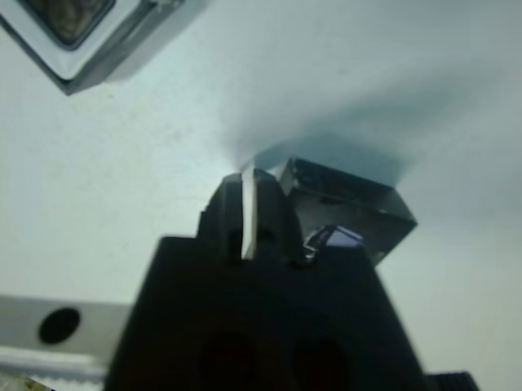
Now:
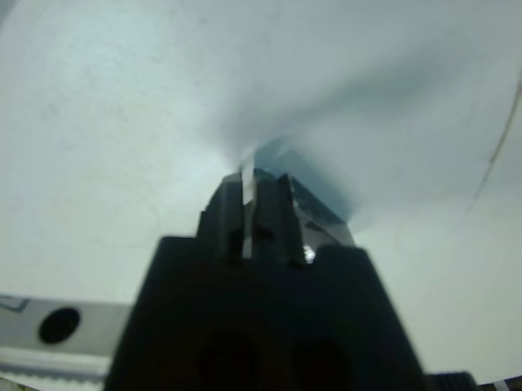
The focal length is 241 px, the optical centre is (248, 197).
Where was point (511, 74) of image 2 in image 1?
out of view
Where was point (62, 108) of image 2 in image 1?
[181, 135]
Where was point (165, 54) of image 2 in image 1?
[291, 95]
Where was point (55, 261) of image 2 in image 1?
[124, 270]
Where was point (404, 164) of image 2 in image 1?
[495, 206]
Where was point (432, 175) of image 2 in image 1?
[518, 217]
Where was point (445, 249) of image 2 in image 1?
[514, 287]
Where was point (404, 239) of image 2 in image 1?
[478, 275]
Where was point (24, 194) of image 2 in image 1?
[119, 207]
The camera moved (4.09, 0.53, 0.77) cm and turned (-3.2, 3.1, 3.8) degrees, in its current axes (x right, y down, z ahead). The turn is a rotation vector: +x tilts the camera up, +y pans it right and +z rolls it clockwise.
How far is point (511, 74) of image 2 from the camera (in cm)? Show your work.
Same point in image 1: out of view, so can't triangulate
Estimated depth ≈ 8.4 cm
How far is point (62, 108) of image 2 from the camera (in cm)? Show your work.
Same point in image 1: (181, 135)
Lens distortion: small
Corrected for the turn = (181, 135) rotated by (3.2, -3.1, -3.8) degrees = (161, 124)
Parallax in x = 161 - 62 = 99 px
Pixels from centre = 161 - 248 = -87 px
Depth = (focal length * move right - pixels from centre * move ahead) / parallax = (241 * 4.09 - (-87) * 0.77) / 99 = (985.69 - (-66.99)) / 99 = 1052.68 / 99 = 10.6 cm
